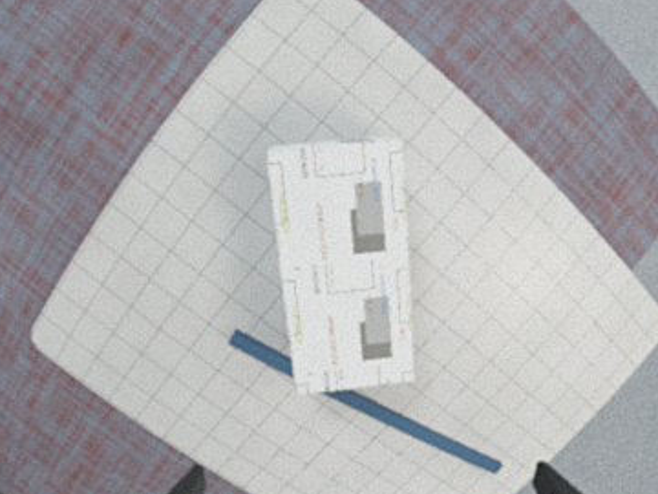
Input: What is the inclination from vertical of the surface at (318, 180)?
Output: Approximately 90°
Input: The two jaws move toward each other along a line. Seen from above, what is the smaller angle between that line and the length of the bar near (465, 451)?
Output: Approximately 32°
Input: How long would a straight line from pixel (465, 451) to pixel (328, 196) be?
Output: Approximately 10.2 in
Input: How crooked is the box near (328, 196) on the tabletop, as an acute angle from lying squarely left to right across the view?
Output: Approximately 85°
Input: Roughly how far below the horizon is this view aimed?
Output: Approximately 76°
